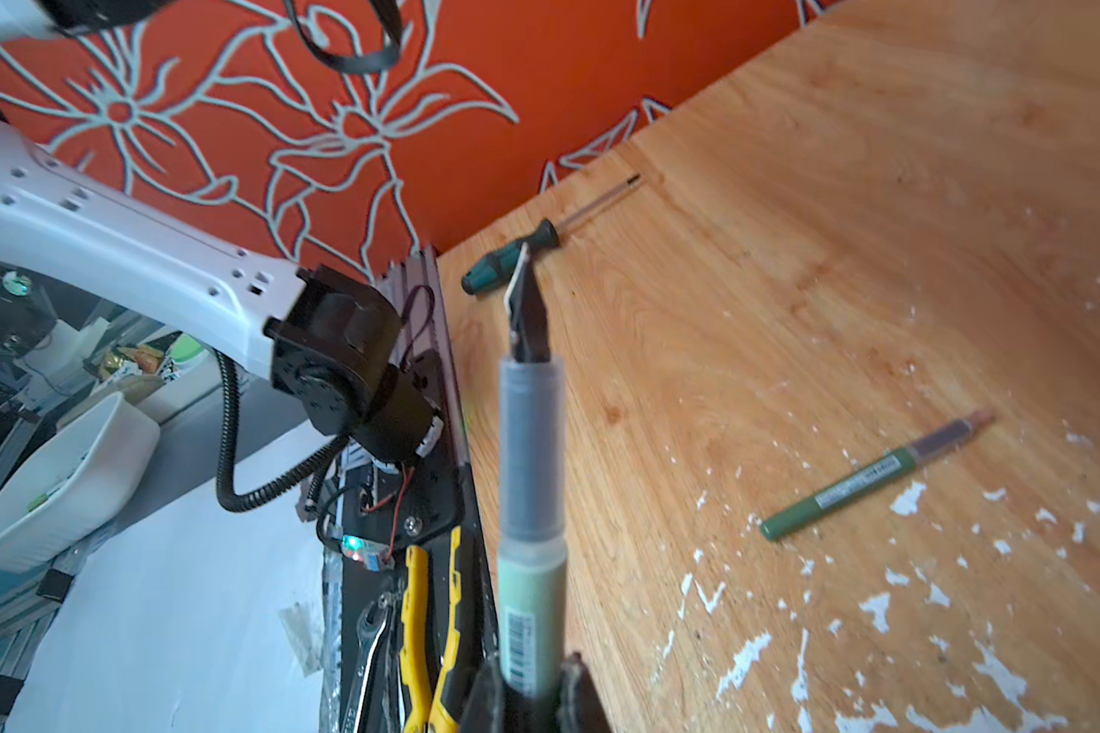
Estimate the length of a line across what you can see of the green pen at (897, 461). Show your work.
Actual span: about 12.7 cm
Edges: (762, 532), (993, 413)
Apparent span = sqrt((993 - 762)^2 + (532 - 413)^2) = 260 px
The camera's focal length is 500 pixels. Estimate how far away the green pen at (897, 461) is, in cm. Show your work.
Distance = focal length * actual span / apparent span = 500 * 12.7 / 260 = 24.4 cm
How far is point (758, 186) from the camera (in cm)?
44.1
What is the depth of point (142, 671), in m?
0.43
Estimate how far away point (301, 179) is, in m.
0.59
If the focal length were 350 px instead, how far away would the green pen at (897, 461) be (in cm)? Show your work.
Distance = focal length * actual span / apparent span = 350 * 12.7 / 260 = 17.1 cm
